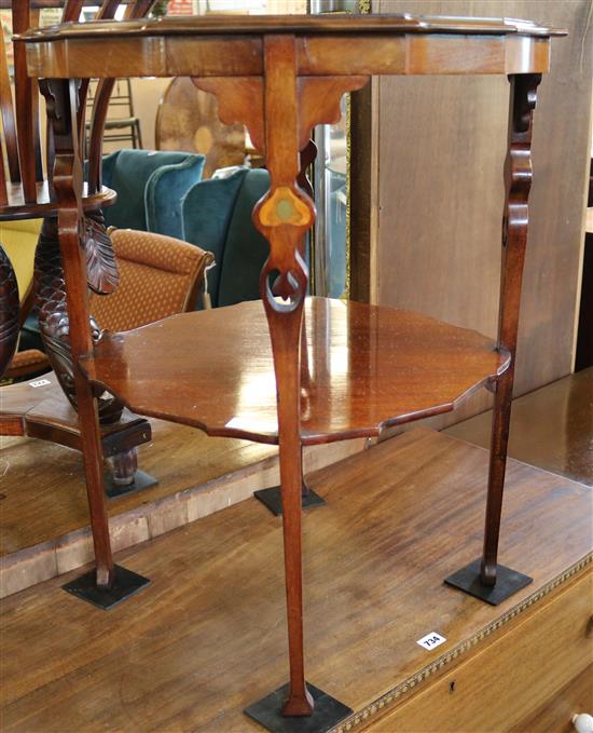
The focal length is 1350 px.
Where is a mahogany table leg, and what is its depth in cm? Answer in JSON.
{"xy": [510, 302], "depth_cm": 170.1}
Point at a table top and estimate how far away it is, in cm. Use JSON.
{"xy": [309, 36], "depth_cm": 139.6}
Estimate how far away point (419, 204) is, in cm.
230.3
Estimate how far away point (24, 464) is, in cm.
213.5
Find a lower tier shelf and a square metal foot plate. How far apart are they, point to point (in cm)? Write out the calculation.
Lower tier shelf: at (334, 369), depth ~ 172.8 cm
Square metal foot plate: at (110, 594), depth ~ 185.3 cm
Gap across the image ~ 43.3 cm
Depth gap = 185.3 - 172.8 = 12.5 cm
Straight-line distance = sqrt(gap across the image**2 + depth gap**2) = sqrt(43.3**2 + 12.5**2) = 45.1 cm
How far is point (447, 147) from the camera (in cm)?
232.5
